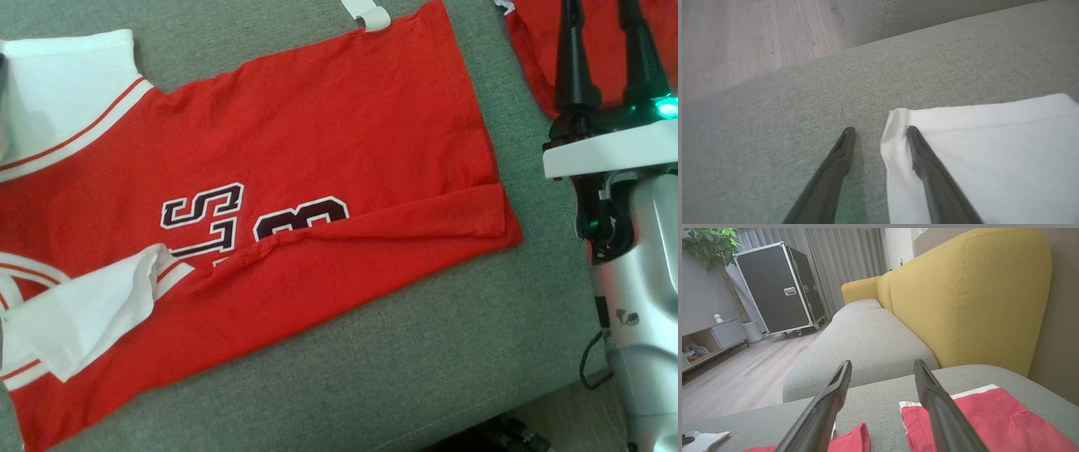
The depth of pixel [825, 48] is 58 cm.
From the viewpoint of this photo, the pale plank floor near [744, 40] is 59 cm away.
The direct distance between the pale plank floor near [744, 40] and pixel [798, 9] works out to 26 cm.
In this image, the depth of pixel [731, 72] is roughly 54 cm.
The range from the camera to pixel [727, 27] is 61 cm.
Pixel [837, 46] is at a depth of 59 cm.
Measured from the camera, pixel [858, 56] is 15 cm away.
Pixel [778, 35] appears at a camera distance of 60 cm.
